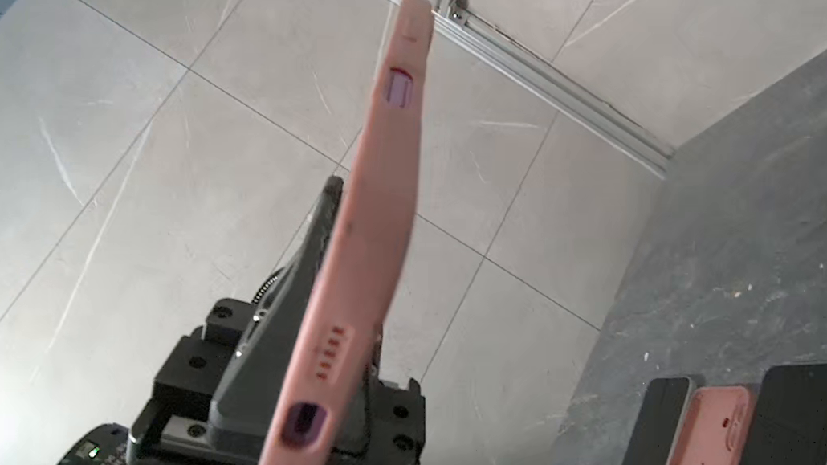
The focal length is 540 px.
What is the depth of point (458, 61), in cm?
86.8
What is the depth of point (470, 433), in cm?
75.9
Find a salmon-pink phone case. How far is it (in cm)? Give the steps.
Location: (393, 193)
Edges: (325, 255), (398, 277)
Size in pixels = √((398 − 325)² + (277 − 255)²) = 76 px
Real size ≈ 1.1 cm
Depth = focal length × real size / size in pixels = 540 × 1.1 / 76 = 7.8 cm
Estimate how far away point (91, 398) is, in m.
0.681
